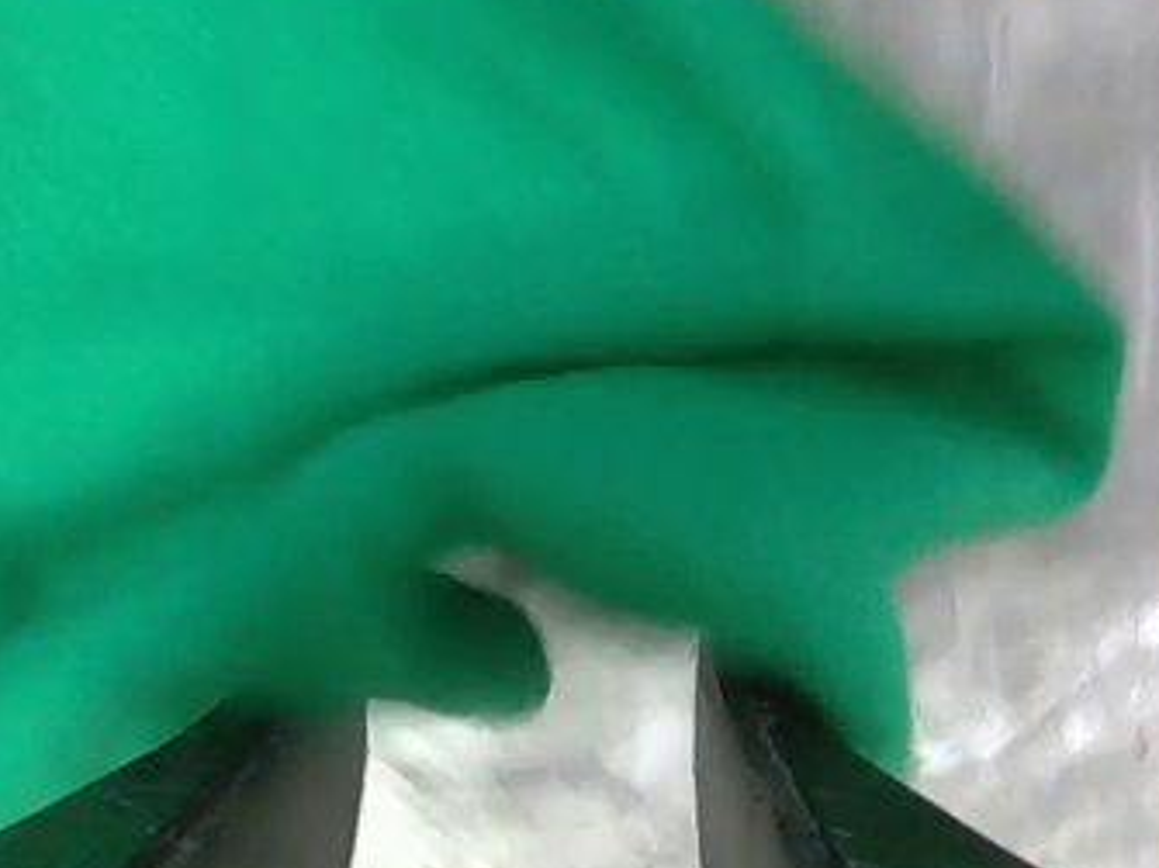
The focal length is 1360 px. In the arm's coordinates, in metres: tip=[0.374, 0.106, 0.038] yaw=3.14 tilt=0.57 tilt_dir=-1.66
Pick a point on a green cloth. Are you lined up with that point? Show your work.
Green cloth: at (98, 174)
Going straight down, the gripper lands at: (523, 579)
Offset right in the image ~ -0.047 m
Offset up in the image ~ 0.051 m
Image right, in the arm's axes = (cos(yaw), sin(yaw)) = (cos(3.14), sin(3.14)) = (-1.000, 0.002)
Image up, in the arm's axes = (-sin(yaw), cos(yaw)) = (-0.002, -1.000)
Move = offset right * image right + offset up * image up = -0.047 * (-1.000, 0.002) + 0.051 * (-0.002, -1.000) = (0.047, -0.051) m
Goal = tip + move = (0.374, 0.106) + (0.047, -0.051) = (0.421, 0.055) m
Length of the move = sqrt(0.047**2 + (-0.051)**2) = 0.069 m
Lined up (within 0.02 m)? 0.069 >= 0.02, so no
